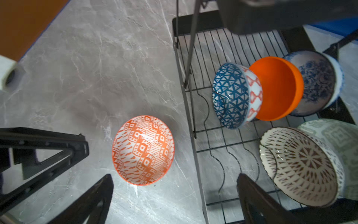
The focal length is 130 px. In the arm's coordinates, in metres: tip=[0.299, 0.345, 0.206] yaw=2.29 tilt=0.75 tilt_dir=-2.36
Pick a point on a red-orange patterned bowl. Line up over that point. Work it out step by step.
Red-orange patterned bowl: at (143, 150)
Spot straight below the gripper: (178, 158)
Gap right in the picture: about -0.078 m
Gap up in the picture: about 0.018 m
Picture right, in the arm's axes = (cos(yaw), sin(yaw)) = (cos(2.29), sin(2.29)) = (-0.659, 0.752)
Picture up, in the arm's axes = (-sin(yaw), cos(yaw)) = (-0.752, -0.659)
Move = gap right * picture right + gap up * picture up = -0.078 * (-0.659, 0.752) + 0.018 * (-0.752, -0.659) = (0.038, -0.071) m
Goal = tip + move = (0.299, 0.345) + (0.038, -0.071) = (0.337, 0.274) m
Length of the move = sqrt(0.038^2 + (-0.071)^2) = 0.081 m
Already lined up (within 0.02 m)? 0.081 >= 0.02, so no
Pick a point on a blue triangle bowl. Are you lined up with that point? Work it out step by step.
Blue triangle bowl: at (230, 95)
Spot straight below the gripper: (178, 158)
Gap right in the picture: about 0.121 m
Gap up in the picture: about 0.127 m
Picture right, in the arm's axes = (cos(yaw), sin(yaw)) = (cos(2.29), sin(2.29)) = (-0.659, 0.752)
Picture up, in the arm's axes = (-sin(yaw), cos(yaw)) = (-0.752, -0.659)
Move = gap right * picture right + gap up * picture up = 0.121 * (-0.659, 0.752) + 0.127 * (-0.752, -0.659) = (-0.175, 0.007) m
Goal = tip + move = (0.299, 0.345) + (-0.175, 0.007) = (0.124, 0.352) m
Length of the move = sqrt((-0.175)^2 + 0.007^2) = 0.175 m
Lined up (within 0.02 m)? 0.175 >= 0.02, so no
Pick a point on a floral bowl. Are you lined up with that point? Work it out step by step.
Floral bowl: at (318, 81)
Spot straight below the gripper: (178, 158)
Gap right in the picture: about 0.277 m
Gap up in the picture: about 0.135 m
Picture right, in the arm's axes = (cos(yaw), sin(yaw)) = (cos(2.29), sin(2.29)) = (-0.659, 0.752)
Picture up, in the arm's axes = (-sin(yaw), cos(yaw)) = (-0.752, -0.659)
Move = gap right * picture right + gap up * picture up = 0.277 * (-0.659, 0.752) + 0.135 * (-0.752, -0.659) = (-0.284, 0.119) m
Goal = tip + move = (0.299, 0.345) + (-0.284, 0.119) = (0.015, 0.464) m
Length of the move = sqrt((-0.284)^2 + 0.119^2) = 0.308 m
Lined up (within 0.02 m)? 0.308 >= 0.02, so no
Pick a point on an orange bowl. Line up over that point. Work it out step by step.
Orange bowl: at (277, 87)
Spot straight below the gripper: (178, 158)
Gap right in the picture: about 0.189 m
Gap up in the picture: about 0.122 m
Picture right, in the arm's axes = (cos(yaw), sin(yaw)) = (cos(2.29), sin(2.29)) = (-0.659, 0.752)
Picture up, in the arm's axes = (-sin(yaw), cos(yaw)) = (-0.752, -0.659)
Move = gap right * picture right + gap up * picture up = 0.189 * (-0.659, 0.752) + 0.122 * (-0.752, -0.659) = (-0.216, 0.062) m
Goal = tip + move = (0.299, 0.345) + (-0.216, 0.062) = (0.083, 0.407) m
Length of the move = sqrt((-0.216)^2 + 0.062^2) = 0.225 m
Already lined up (within 0.02 m)? 0.225 >= 0.02, so no
